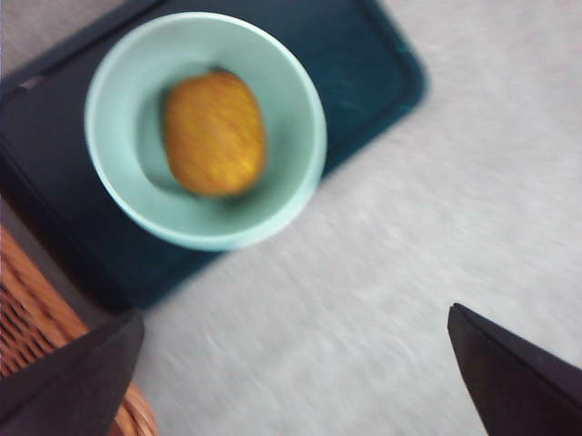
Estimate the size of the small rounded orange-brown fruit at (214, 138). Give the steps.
Physical size ≈ 7.3 cm
Edges: (202, 74), (226, 195)
Apparent size = √((226 - 202)² + (195 - 74)²) = 123 px
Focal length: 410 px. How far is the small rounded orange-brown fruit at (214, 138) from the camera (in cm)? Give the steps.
Distance from the camera = focal length × physical size / apparent size = 410 × 7.3 / 123 = 24.3 cm
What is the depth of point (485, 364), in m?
0.101
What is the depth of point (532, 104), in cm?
31.9
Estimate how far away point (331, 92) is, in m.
0.292
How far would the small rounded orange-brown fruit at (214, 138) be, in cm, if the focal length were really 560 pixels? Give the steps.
Distance from the camera = focal length × physical size / apparent size = 560 × 7.3 / 123 = 33.2 cm
